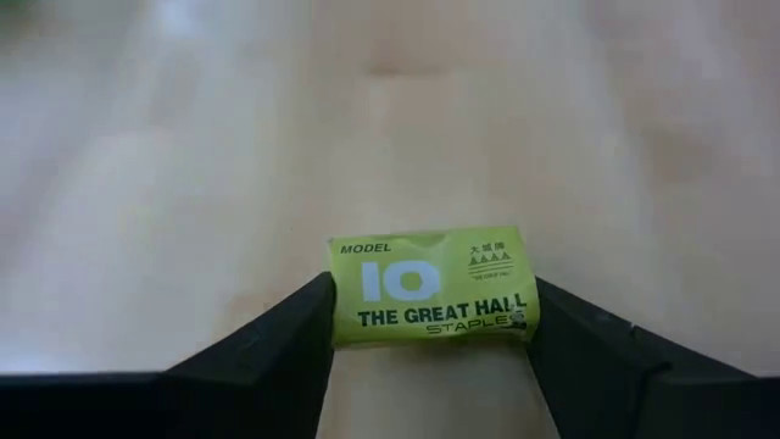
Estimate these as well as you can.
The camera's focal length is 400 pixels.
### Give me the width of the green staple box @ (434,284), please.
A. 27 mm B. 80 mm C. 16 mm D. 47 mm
A

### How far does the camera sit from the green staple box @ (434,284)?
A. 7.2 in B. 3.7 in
B

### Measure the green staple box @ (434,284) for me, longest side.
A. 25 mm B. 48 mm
B

